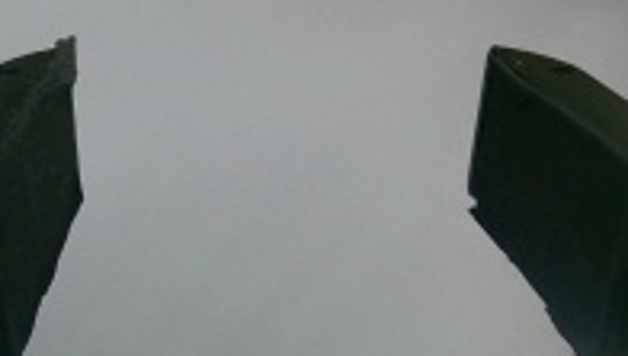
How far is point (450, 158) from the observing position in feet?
0.90

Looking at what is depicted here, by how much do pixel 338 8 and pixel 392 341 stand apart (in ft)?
0.51

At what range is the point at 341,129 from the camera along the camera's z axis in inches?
10.50

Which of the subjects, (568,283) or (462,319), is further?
(462,319)

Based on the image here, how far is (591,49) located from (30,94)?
305 mm

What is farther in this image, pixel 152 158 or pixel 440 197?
pixel 440 197

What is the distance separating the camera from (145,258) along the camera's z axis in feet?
0.70

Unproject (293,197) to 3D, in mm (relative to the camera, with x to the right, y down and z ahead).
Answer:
(-8, 6, 242)

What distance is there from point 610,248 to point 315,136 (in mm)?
185

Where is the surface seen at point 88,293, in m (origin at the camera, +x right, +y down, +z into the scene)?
(-0.066, 0.034, 0.201)

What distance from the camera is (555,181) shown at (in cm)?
8.9

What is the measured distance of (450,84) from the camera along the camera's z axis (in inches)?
11.77

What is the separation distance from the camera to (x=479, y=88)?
0.30 meters

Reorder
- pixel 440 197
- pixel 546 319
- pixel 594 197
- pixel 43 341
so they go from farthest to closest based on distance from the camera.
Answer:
pixel 440 197 > pixel 546 319 > pixel 43 341 > pixel 594 197

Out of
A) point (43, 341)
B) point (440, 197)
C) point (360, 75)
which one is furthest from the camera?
point (360, 75)

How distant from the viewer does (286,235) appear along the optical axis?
0.760ft

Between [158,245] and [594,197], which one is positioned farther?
[158,245]

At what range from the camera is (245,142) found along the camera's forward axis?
251mm

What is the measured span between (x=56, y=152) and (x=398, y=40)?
0.767ft

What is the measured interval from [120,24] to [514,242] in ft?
0.70

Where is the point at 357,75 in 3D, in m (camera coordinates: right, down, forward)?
(0.017, -0.042, 0.288)

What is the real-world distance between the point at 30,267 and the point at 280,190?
0.522ft

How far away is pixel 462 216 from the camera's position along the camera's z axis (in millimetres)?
257
